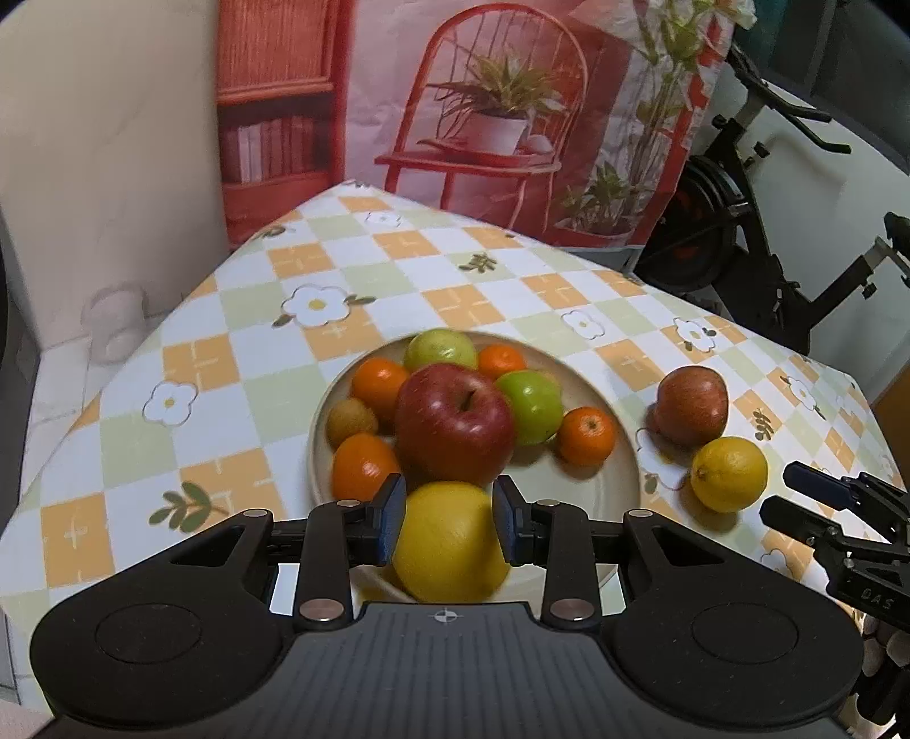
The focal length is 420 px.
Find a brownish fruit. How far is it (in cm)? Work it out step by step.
Location: (352, 421)
Edge pixels: (324, 430), (372, 412)
Apparent size = √((372 − 324)² + (430 − 412)²) = 51 px
Actual size ≈ 2.8 cm
Depth = focal length × actual size / apparent size = 420 × 2.8 / 51 = 23.1 cm
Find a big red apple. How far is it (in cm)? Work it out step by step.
Location: (455, 425)
Edge pixels: (394, 415), (515, 431)
Apparent size = √((515 − 394)² + (431 − 415)²) = 122 px
Actual size ≈ 6.0 cm
Depth = focal length × actual size / apparent size = 420 × 6.0 / 122 = 20.7 cm
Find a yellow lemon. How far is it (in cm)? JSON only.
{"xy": [449, 546], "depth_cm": 14.7}
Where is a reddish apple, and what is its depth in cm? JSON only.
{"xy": [691, 407], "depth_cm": 26.2}
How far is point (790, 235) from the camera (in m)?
1.05
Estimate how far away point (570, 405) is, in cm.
28.7
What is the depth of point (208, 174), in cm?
79.0
